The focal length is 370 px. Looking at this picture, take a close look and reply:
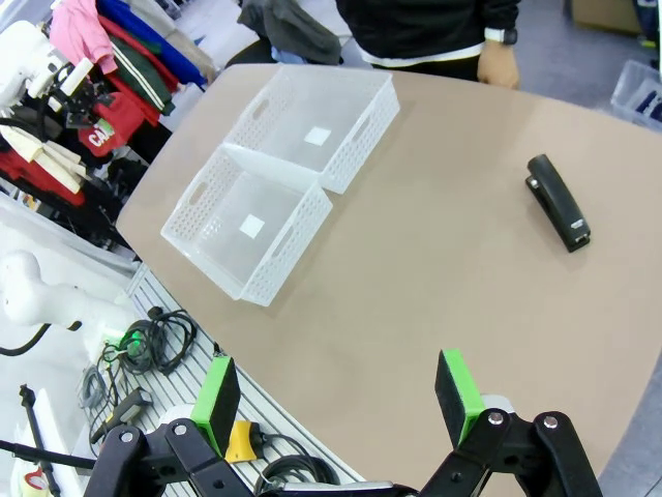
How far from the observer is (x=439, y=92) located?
1.929 ft

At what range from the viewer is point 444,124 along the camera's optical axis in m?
0.557

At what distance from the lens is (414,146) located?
1.863ft

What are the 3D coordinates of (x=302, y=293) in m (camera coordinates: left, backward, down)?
(0.043, -0.556, 0.056)

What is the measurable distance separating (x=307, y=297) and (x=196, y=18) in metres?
5.864

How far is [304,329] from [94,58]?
1.721m

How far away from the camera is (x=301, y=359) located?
51.0 centimetres

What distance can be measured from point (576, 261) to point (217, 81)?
3.473ft

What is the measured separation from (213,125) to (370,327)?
0.707 meters

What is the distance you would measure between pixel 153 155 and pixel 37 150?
74.2 cm

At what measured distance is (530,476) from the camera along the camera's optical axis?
0.279ft

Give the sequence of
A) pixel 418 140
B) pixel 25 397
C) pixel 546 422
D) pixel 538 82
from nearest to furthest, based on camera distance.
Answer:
pixel 546 422 < pixel 418 140 < pixel 25 397 < pixel 538 82

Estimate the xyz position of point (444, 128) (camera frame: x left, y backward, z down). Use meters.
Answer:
(-0.179, -0.554, -0.200)

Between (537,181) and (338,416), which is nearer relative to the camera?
(537,181)

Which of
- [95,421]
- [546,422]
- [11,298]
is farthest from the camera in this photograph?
[95,421]

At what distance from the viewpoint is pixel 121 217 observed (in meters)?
0.971

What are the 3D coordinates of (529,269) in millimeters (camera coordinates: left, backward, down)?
(-239, -411, 17)

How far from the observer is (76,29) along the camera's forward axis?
1.256 meters

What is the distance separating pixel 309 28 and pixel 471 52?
1.566m

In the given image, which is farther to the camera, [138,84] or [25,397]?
[138,84]

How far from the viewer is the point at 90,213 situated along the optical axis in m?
2.262

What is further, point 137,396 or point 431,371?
point 137,396

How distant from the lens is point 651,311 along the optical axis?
1.032 ft
